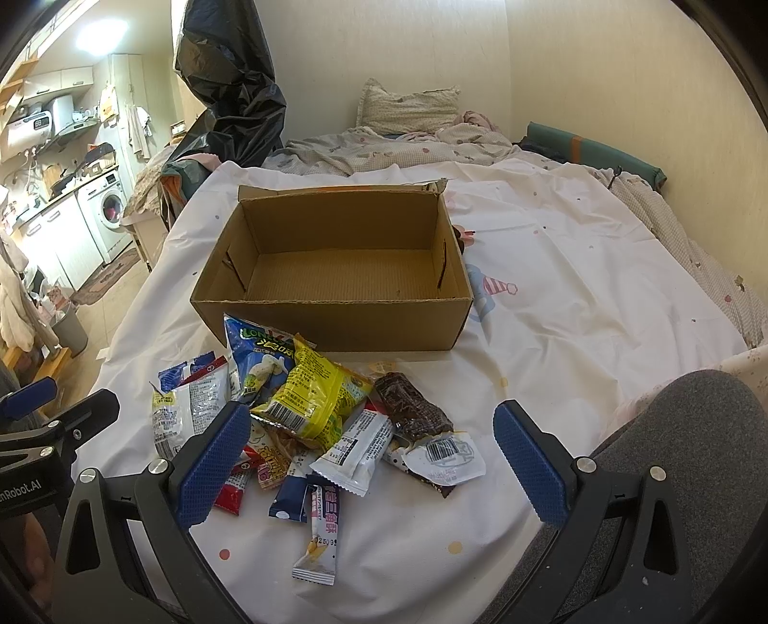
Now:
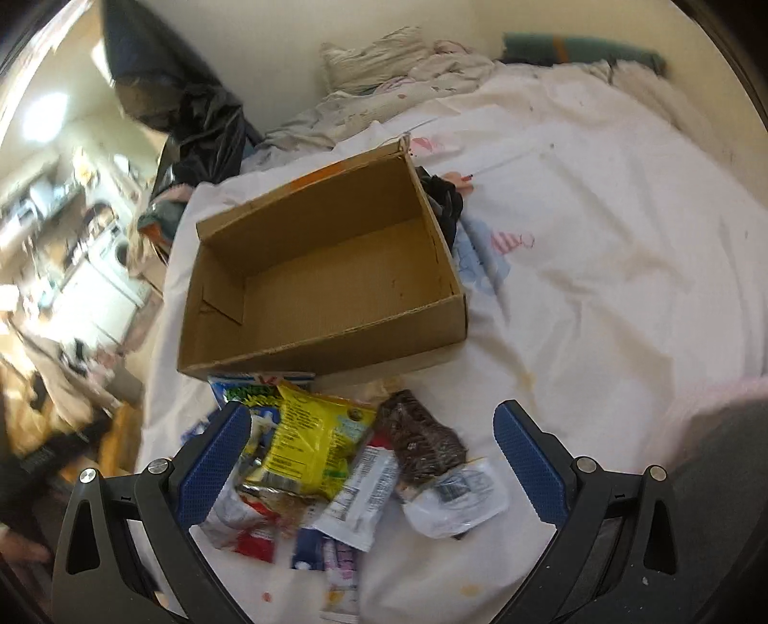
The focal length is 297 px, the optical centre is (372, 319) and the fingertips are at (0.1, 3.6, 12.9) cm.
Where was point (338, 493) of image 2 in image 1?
[337, 441]
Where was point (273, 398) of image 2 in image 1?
[285, 349]
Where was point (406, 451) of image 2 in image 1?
[402, 414]
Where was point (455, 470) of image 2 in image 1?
[445, 434]
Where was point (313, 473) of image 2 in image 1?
[321, 415]
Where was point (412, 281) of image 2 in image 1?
[414, 295]
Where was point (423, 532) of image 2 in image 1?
[419, 477]
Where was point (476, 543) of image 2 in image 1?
[460, 502]
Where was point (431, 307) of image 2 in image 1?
[445, 301]
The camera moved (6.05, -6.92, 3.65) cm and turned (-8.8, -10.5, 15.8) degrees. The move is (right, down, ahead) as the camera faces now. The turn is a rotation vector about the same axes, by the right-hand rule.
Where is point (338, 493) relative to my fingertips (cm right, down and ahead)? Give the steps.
In image 1: (337, 441)
Lens distortion: too large to triangulate
Estimated depth ≈ 19.5 cm
Right of the camera ≈ -2.5 cm
Down from the camera ≈ 13.1 cm
Offset = (right, down, depth) - fingertips = (-2.5, 13.1, 19.5) - (0.1, 3.6, 12.9) = (-2.6, 9.5, 6.6) cm
Between the fingers? no
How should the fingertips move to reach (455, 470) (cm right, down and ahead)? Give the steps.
In image 1: (445, 434)
Lens distortion: too large to triangulate
Estimated depth ≈ 18.0 cm
Right of the camera ≈ 5.8 cm
Down from the camera ≈ 10.4 cm
Offset = (right, down, depth) - fingertips = (5.8, 10.4, 18.0) - (0.1, 3.6, 12.9) = (5.7, 6.8, 5.1) cm
Between the fingers? no
